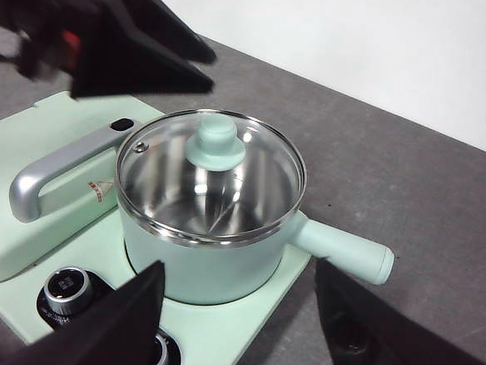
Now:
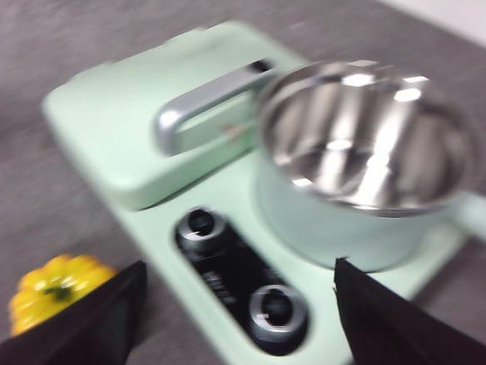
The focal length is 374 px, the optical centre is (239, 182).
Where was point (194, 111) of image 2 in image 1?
[54, 172]
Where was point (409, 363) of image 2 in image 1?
on the gripper
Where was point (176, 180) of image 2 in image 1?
[41, 244]
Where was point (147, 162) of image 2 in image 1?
[7, 230]
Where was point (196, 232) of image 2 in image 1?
[62, 295]
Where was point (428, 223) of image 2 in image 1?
[269, 248]
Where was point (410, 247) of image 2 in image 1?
[264, 270]
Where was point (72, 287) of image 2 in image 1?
out of view
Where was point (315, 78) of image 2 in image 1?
[168, 134]
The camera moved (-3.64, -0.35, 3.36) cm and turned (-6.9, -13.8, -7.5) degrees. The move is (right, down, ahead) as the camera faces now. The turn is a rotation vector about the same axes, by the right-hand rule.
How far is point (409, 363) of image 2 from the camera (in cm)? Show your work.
Same point in image 1: it moves with the camera, so can't triangulate
Depth by eye ≈ 7.7 cm
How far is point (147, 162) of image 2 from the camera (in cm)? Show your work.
Same point in image 1: (7, 230)
Lens distortion: small
Corrected for the turn = (7, 230) rotated by (6.9, 13.8, 7.5) degrees = (117, 160)
Shift in x = 117 − 147 = -30 px
Pixels from centre = 117 − 239 = -122 px
Depth = (focal length × move right − pixels from centre × move ahead) / shift = (374 × (-3.64) − (-122) × 3.36) / (-30) = (-1361.36 − (-409.92)) / (-30) = -951.44 / (-30) = 31.7 cm
